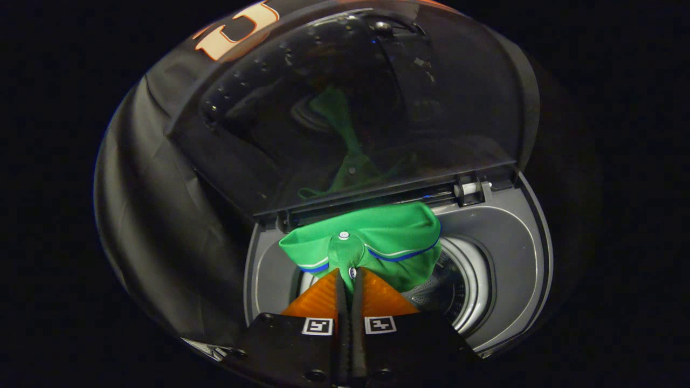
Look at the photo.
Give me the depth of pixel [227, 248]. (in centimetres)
53.1
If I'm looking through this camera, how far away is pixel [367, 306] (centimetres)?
8.5
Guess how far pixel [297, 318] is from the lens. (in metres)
0.064
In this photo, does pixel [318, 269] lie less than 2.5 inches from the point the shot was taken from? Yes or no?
no
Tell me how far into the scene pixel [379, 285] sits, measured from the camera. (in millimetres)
111
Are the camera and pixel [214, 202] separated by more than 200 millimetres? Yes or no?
yes
